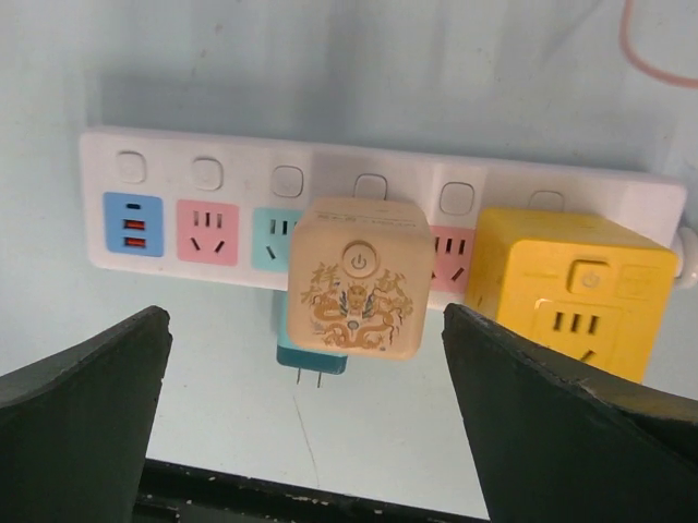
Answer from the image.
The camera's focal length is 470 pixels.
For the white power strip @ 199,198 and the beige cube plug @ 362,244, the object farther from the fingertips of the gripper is the white power strip.
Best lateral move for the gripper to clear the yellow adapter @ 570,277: left.
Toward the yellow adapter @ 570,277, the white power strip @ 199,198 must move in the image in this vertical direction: down.
